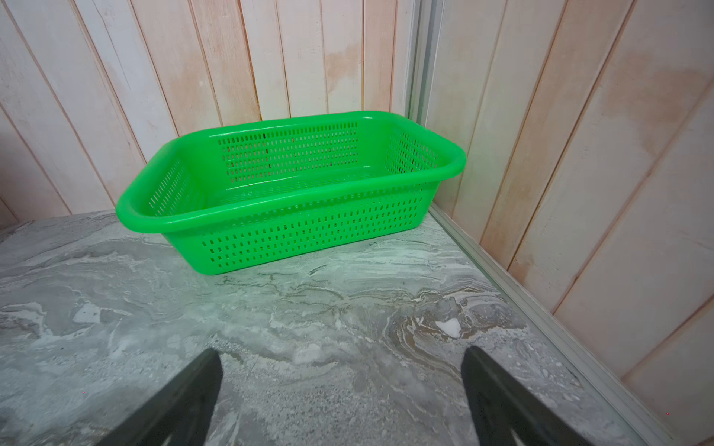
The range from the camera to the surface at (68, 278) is 29.5 cm.
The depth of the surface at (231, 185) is 43.6 cm.
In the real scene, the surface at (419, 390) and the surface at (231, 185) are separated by 39.3 cm, point to point.
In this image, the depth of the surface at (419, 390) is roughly 18.9 cm.
